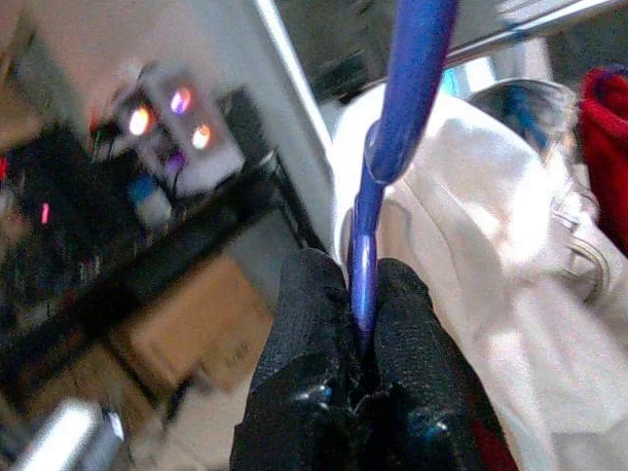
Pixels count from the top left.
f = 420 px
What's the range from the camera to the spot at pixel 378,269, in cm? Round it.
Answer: Estimated at 8 cm.
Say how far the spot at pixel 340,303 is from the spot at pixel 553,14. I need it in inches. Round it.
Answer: Just about 20 in.
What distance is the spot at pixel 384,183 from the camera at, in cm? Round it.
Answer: It's roughly 7 cm from the lens.
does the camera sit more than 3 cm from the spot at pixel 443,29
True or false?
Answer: true
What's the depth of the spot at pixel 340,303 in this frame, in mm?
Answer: Close to 71 mm.
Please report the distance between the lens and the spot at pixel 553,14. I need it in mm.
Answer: Maybe 433 mm.
